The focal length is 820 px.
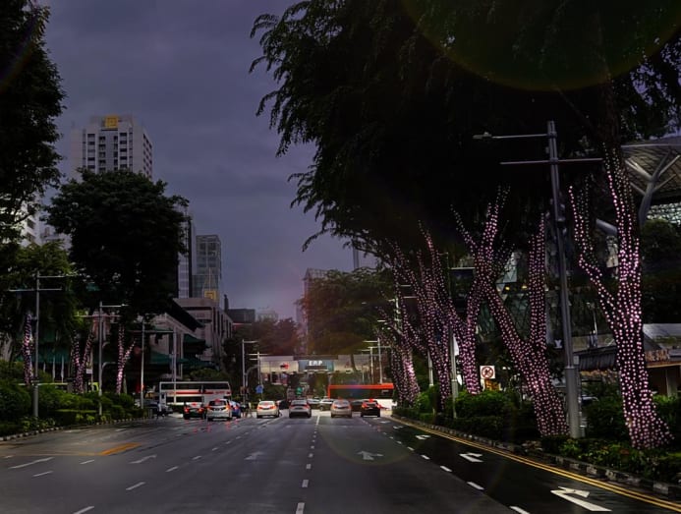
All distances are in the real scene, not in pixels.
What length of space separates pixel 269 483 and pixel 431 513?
19.7 feet

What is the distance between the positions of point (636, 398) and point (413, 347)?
4313 centimetres

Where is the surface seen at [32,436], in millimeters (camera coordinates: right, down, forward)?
(-16562, 9683, 43906)

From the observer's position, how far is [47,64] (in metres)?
30.9

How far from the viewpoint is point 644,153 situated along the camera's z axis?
74875 mm

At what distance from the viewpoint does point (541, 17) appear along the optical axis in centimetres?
2002

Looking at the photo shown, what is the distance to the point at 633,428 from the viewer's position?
1962 centimetres

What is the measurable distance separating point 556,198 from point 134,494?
14655 mm

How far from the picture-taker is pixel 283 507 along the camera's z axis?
14180mm

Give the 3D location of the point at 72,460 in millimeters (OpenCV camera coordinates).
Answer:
(-8565, 6494, 26031)

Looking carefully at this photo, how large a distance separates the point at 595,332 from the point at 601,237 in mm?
9069

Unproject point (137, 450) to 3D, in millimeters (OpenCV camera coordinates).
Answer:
(-7609, 7241, 30500)

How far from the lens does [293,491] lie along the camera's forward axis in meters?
16.6

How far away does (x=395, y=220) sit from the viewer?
3775 centimetres

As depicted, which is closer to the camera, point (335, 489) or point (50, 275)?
point (335, 489)

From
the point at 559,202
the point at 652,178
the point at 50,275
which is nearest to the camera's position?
the point at 559,202

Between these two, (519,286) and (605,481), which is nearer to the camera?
(605,481)

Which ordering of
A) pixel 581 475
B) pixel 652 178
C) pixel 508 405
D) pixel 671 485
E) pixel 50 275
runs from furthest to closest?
1. pixel 652 178
2. pixel 50 275
3. pixel 508 405
4. pixel 581 475
5. pixel 671 485

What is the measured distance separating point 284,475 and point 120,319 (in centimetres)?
4734

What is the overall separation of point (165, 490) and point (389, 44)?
16.6 meters

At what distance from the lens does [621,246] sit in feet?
68.0

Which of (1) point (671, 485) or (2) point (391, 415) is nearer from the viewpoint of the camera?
(1) point (671, 485)

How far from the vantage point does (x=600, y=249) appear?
251ft
